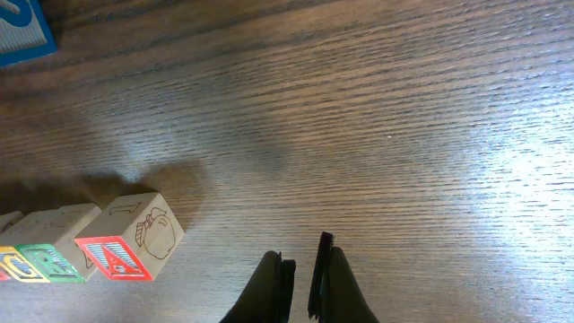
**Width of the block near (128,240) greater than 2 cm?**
yes

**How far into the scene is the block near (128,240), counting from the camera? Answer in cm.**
12.6

